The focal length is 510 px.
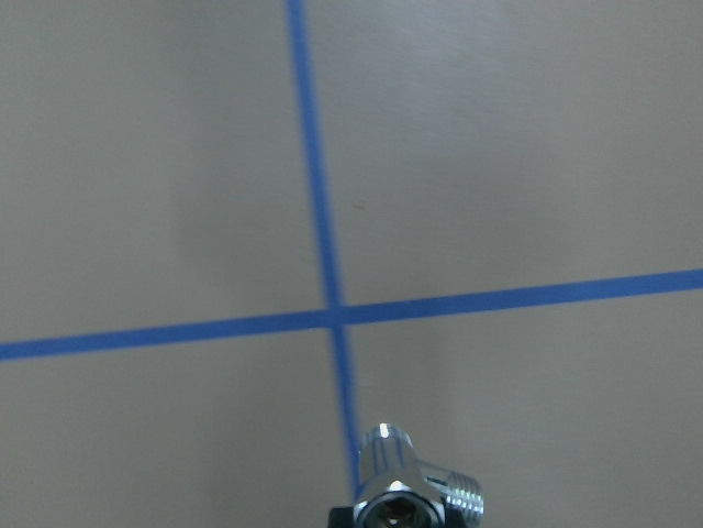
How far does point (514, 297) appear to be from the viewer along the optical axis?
26.8cm

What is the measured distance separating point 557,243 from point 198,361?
205 mm

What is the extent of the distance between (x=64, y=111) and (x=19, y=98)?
29mm

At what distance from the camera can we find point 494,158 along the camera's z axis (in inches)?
10.59

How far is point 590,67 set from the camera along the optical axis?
0.869ft

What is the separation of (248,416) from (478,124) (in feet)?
0.661

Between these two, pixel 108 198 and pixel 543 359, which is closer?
pixel 543 359

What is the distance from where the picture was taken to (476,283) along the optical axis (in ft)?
0.886

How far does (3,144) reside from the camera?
0.293 metres

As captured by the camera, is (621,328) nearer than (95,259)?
Yes

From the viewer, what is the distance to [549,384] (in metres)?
0.267

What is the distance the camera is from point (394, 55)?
0.897ft

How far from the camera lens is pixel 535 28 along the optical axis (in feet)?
0.876

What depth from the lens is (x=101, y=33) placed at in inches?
11.33

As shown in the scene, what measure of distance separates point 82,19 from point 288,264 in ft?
0.604

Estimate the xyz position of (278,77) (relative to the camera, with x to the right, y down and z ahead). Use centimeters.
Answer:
(-4.0, -10.1, 27.9)

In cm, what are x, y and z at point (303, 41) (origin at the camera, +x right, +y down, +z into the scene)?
(-2.6, -12.1, 27.8)

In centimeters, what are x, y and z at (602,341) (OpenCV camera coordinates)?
(13.1, 4.1, 26.5)

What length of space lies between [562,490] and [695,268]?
13.4cm

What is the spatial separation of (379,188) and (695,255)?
0.167 metres
